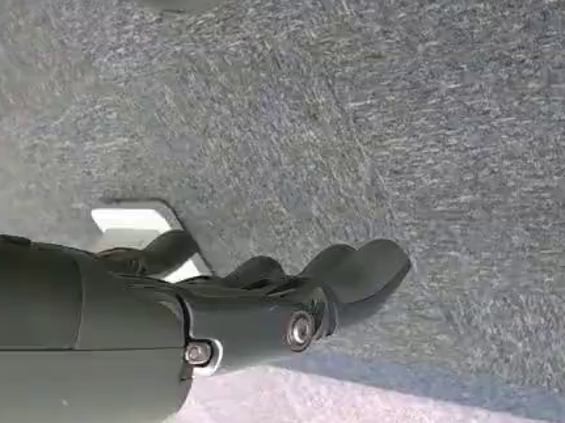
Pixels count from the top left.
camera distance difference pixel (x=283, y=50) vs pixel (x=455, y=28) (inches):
5.3
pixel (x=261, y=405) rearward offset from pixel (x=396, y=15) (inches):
39.9
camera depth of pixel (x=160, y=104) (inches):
39.4
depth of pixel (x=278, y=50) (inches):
31.4
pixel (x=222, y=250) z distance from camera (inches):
48.2
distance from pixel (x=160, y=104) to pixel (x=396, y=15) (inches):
19.0
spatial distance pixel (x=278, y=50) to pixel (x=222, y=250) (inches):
21.4
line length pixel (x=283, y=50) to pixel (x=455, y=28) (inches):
9.5
